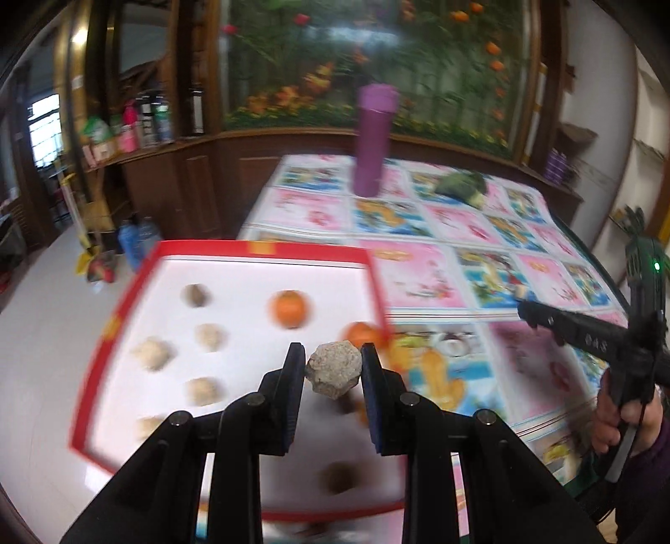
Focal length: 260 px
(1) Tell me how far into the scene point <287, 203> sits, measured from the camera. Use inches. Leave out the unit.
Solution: 17.0
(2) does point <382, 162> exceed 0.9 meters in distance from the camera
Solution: No.
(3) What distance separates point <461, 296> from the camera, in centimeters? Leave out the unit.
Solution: 29.4
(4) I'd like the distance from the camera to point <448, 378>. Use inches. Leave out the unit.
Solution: 8.4
